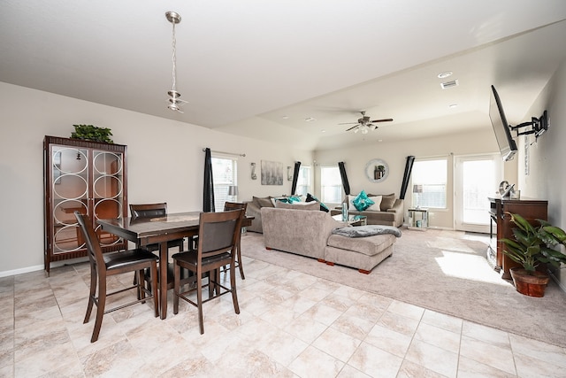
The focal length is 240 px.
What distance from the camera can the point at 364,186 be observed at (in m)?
7.95

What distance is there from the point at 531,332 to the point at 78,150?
5456mm

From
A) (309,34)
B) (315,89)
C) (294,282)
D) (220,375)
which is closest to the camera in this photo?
(220,375)

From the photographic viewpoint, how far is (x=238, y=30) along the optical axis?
2162 mm

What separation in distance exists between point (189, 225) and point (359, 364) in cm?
177

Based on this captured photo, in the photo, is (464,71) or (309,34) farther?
(464,71)

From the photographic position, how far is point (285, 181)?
795cm

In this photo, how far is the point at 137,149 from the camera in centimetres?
439

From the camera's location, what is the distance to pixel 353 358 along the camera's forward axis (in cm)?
165

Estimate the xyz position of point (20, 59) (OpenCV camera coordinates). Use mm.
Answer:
(-2922, -1439, 2619)

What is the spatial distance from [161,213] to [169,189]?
5.61ft

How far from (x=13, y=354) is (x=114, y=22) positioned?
8.89 ft

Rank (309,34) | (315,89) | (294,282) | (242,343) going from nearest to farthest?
1. (242,343)
2. (309,34)
3. (294,282)
4. (315,89)

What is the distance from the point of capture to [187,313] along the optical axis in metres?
2.26

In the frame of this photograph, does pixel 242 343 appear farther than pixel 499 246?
No

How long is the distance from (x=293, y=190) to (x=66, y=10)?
681cm

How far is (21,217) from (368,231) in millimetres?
4978

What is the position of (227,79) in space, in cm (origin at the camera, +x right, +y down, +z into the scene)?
(-74, -146, 313)

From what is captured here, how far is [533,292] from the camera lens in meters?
2.51

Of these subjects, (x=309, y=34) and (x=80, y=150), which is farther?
(x=80, y=150)

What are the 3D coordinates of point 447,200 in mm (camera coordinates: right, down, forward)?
(4539, 316, 6469)

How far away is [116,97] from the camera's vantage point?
3.69 m

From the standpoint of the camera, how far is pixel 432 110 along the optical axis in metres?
5.09
